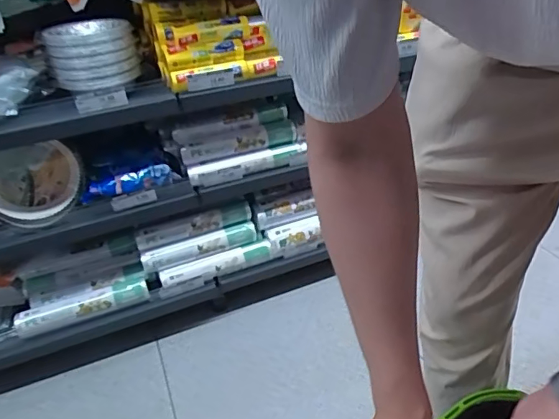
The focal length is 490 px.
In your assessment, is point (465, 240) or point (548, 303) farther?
point (548, 303)

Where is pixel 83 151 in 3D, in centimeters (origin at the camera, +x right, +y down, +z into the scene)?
(-47.5, -14.2, 121.9)

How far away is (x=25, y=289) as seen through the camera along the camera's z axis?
1.353 metres

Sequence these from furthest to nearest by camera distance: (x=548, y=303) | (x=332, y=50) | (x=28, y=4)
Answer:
(x=548, y=303), (x=28, y=4), (x=332, y=50)

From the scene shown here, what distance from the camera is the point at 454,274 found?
1.949ft

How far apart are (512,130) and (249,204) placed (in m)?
0.962

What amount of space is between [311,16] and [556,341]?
1.291 metres

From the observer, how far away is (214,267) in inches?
53.44

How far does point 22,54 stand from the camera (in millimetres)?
1283

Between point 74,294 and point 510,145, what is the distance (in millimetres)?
1151

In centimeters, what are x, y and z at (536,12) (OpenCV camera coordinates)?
(14.5, -11.1, 26.4)

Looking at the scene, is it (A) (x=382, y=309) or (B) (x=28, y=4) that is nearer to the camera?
(A) (x=382, y=309)

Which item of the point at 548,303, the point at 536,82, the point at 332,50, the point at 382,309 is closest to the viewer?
the point at 332,50

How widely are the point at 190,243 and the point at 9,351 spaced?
0.501 metres

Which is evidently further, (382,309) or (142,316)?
(142,316)

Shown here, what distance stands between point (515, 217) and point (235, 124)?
2.839 ft

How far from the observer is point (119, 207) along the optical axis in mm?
1213

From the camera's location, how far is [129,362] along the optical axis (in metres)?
1.328

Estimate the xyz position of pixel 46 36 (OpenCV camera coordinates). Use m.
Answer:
(-0.508, -0.381, 1.102)

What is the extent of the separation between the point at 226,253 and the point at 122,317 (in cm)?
31.5

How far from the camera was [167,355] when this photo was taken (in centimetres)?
134.4

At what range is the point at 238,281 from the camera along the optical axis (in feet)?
4.634

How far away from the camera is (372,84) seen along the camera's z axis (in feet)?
1.051
